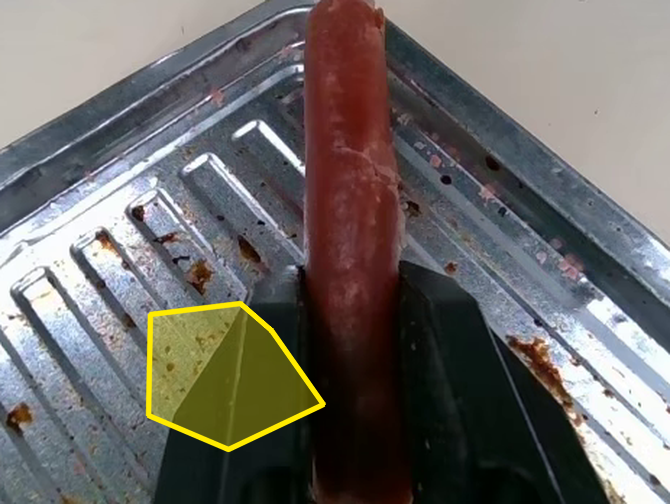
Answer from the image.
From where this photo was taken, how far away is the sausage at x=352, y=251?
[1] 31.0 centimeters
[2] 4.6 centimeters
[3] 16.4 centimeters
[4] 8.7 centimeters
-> [4] 8.7 centimeters
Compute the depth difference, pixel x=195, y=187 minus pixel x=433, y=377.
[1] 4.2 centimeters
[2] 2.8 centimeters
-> [1] 4.2 centimeters
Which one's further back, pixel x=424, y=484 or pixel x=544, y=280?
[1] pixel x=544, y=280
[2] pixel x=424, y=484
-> [1] pixel x=544, y=280
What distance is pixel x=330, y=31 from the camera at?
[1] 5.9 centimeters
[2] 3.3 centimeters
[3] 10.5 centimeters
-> [3] 10.5 centimeters
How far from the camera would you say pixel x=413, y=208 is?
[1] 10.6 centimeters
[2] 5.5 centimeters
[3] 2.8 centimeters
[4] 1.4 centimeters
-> [1] 10.6 centimeters
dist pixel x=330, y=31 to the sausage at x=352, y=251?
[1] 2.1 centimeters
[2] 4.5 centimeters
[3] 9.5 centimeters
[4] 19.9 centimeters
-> [2] 4.5 centimeters
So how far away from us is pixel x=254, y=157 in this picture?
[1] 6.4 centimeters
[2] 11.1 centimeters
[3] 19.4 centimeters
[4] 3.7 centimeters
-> [2] 11.1 centimeters
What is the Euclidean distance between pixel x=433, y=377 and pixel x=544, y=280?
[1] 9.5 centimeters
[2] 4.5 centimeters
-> [2] 4.5 centimeters
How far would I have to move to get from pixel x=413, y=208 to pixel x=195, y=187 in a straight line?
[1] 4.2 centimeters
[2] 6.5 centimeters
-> [1] 4.2 centimeters
